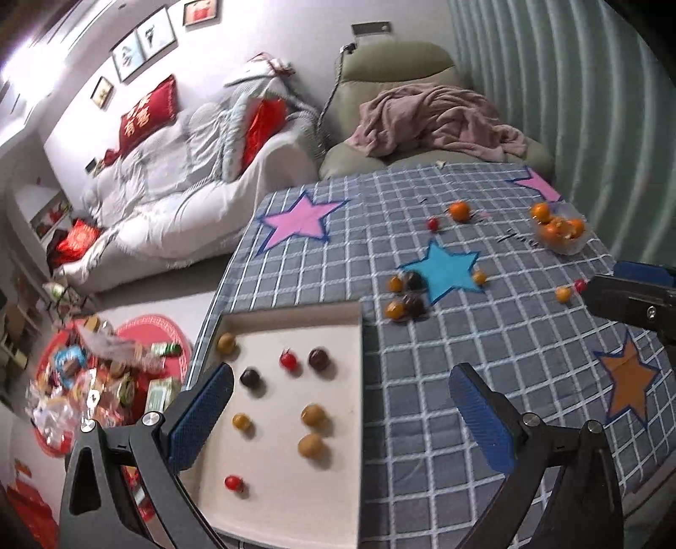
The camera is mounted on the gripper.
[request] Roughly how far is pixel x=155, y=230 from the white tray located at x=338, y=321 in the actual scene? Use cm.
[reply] 136.5
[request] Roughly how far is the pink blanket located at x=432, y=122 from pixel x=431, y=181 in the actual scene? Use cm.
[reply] 50.2
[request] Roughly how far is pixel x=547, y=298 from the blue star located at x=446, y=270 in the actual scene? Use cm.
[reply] 16.4
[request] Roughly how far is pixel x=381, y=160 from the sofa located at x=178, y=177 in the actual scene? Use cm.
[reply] 143.0
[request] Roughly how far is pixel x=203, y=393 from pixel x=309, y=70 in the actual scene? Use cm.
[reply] 184.9
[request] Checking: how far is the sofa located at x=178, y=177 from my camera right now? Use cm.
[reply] 143.8
